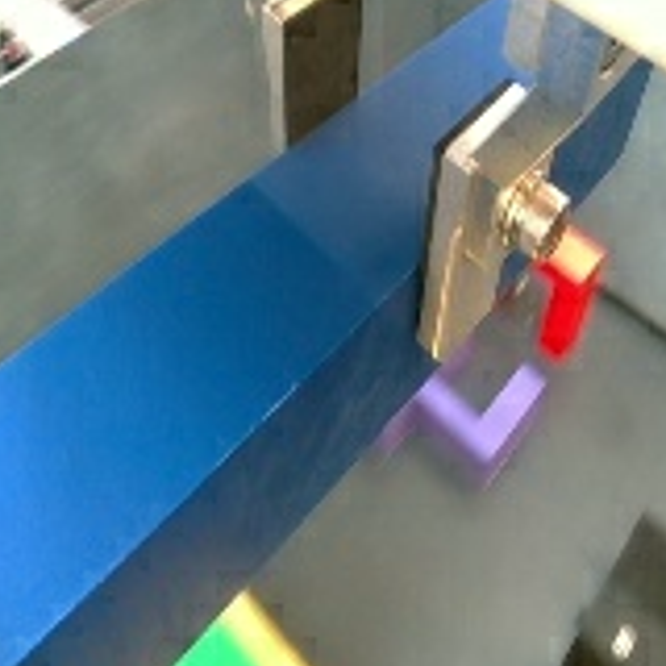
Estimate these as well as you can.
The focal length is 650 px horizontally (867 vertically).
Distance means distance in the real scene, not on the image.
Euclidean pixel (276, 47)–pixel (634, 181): 47 centimetres
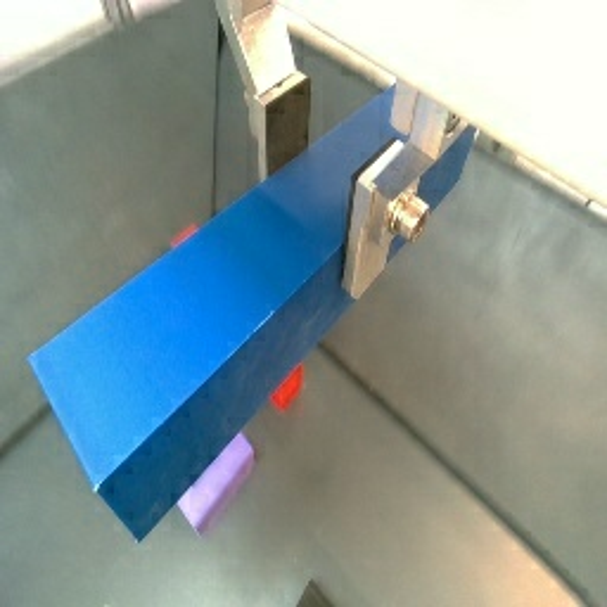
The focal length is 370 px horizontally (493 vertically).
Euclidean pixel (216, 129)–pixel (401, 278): 27 centimetres
